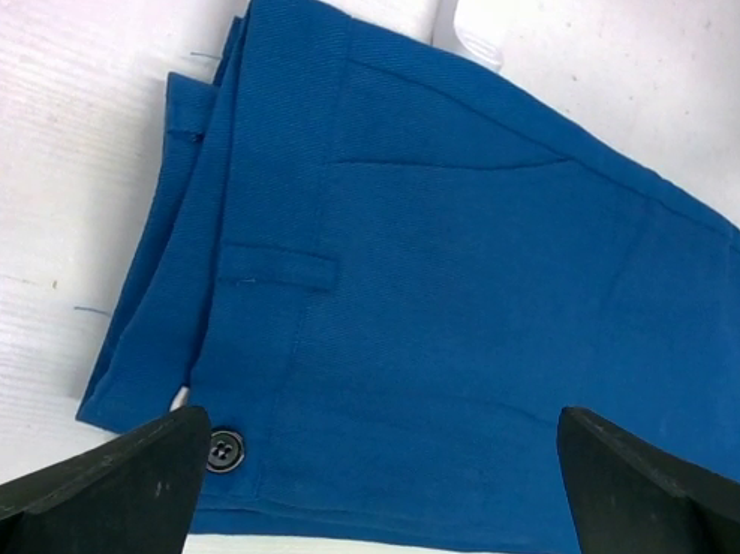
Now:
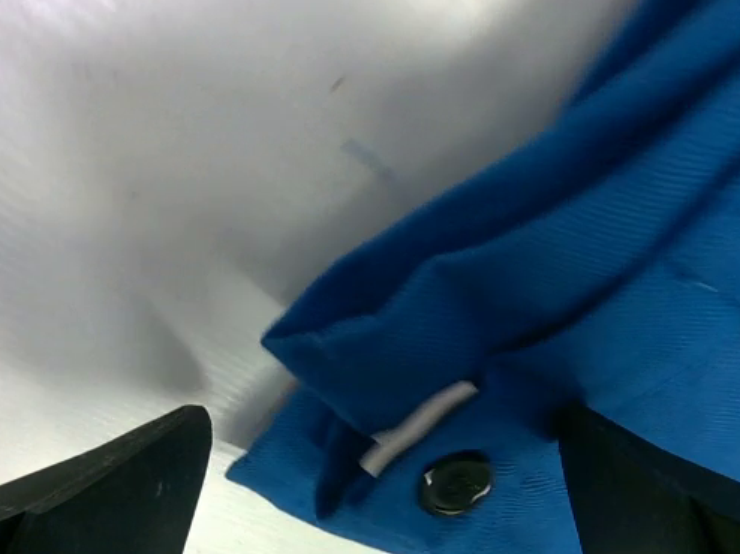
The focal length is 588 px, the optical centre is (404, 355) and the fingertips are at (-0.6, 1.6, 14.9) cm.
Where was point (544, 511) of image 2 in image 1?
[300, 449]
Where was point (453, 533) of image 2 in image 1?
[237, 479]
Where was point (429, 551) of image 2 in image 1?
[227, 495]
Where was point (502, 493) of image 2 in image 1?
[257, 445]
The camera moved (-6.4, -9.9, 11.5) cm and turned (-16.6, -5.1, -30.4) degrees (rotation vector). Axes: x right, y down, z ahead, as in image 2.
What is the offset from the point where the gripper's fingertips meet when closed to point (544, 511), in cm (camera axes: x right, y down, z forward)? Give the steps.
Same point in image 1: (300, 449)
Lens distortion: small
Corrected for the turn = (300, 449) rotated by (16.6, 5.1, 30.4) degrees = (362, 233)
Shift in y = 233 - 511 = -278 px
Pixels from centre = 233 - 355 = -122 px
Depth = (focal length * move down - pixels from centre * move ahead) / shift = (588 * (-9.9) - (-122) * 11.5) / (-278) = (-5821.2 - (-1403)) / (-278) = -4418.2 / (-278) = 15.9 cm
Right of the camera = (x - centre x) * depth / focal length = (544 - 404) * 15.9 / 588 = 3.8 cm
Down from the camera = (y - centre y) * depth / focal length = (511 - 355) * 15.9 / 588 = 4.2 cm
Offset = (right, down, depth) - fingertips = (3.8, 4.2, 15.9) - (-0.6, 1.6, 14.9) = (4.4, 2.6, 1.0) cm
Would the fingertips close on that exact spot? no
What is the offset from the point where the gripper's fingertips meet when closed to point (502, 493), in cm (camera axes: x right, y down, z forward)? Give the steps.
Same point in image 1: (257, 445)
Lens distortion: small
Corrected for the turn = (257, 445) rotated by (16.6, 5.1, 30.4) degrees = (327, 208)
Shift in y = 208 - 493 = -285 px
Pixels from centre = 208 - 355 = -147 px
Depth = (focal length * move down - pixels from centre * move ahead) / shift = (588 * (-9.9) - (-147) * 11.5) / (-285) = (-5821.2 - (-1690.5)) / (-285) = -4130.7 / (-285) = 14.5 cm
Right of the camera = (x - centre x) * depth / focal length = (502 - 404) * 14.5 / 588 = 2.4 cm
Down from the camera = (y - centre y) * depth / focal length = (493 - 355) * 14.5 / 588 = 3.4 cm
Offset = (right, down, depth) - fingertips = (2.4, 3.4, 14.5) - (-0.6, 1.6, 14.9) = (3.0, 1.8, -0.4) cm
Would the fingertips close on that exact spot? maybe
